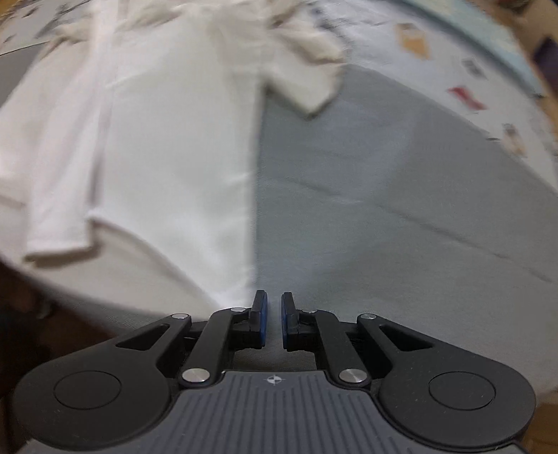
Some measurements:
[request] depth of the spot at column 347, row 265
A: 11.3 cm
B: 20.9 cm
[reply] B
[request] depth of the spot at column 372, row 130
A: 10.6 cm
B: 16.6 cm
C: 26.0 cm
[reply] C
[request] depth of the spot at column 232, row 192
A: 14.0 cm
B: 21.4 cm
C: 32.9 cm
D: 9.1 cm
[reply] B
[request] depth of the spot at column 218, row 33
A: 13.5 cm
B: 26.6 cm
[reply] B
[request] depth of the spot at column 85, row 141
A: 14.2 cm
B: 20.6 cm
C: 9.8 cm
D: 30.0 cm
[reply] B
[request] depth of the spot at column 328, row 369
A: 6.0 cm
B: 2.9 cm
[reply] A
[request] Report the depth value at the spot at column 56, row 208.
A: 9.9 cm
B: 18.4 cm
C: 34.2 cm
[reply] B
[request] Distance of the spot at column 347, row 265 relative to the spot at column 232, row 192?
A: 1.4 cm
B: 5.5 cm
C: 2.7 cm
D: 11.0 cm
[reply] D
